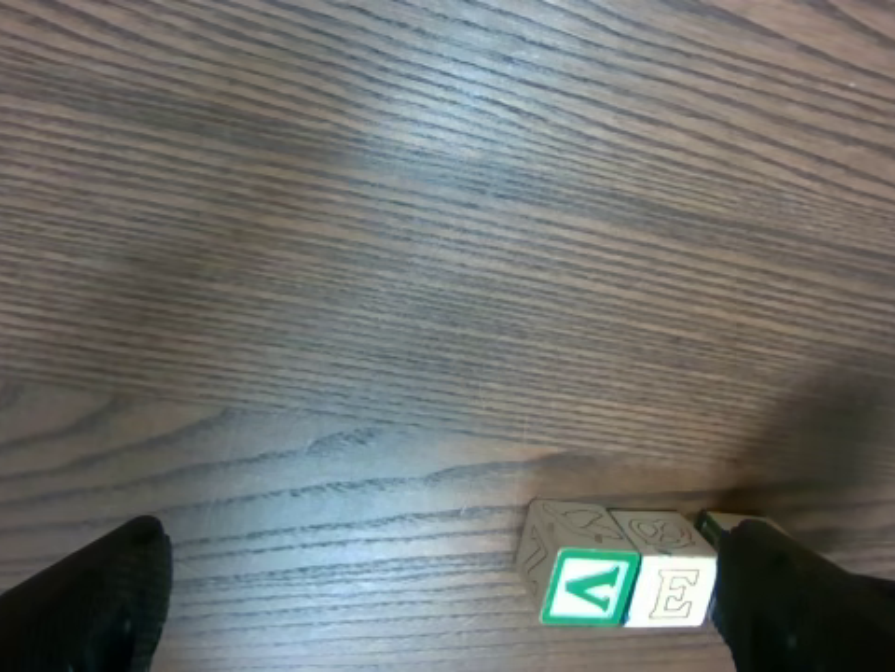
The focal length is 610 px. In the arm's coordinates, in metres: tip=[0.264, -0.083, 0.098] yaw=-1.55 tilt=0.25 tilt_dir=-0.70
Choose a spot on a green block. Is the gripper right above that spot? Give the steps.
Green block: pixel (593, 575)
Going straight down, the gripper lands at: (382, 352)
Offset right in the picture ~ 0.068 m
Offset up in the picture ~ -0.072 m
Picture right, in the arm's axes = (cos(yaw), sin(yaw)) = (cos(-1.55), sin(-1.55)) = (0.021, -1.000)
Picture up, in the arm's axes = (-sin(yaw), cos(yaw)) = (1.000, 0.021)
Move = offset right * picture right + offset up * picture up = 0.068 * (0.021, -1.000) + (-0.072) * (1.000, 0.021) = (-0.071, -0.070) m
Goal = tip + move = (0.264, -0.083) + (-0.071, -0.070) = (0.193, -0.153) m
Length of the move = sqrt((-0.071)**2 + (-0.070)**2) = 0.100 m
Lined up (within 0.02 m)? 0.100 >= 0.02, so no
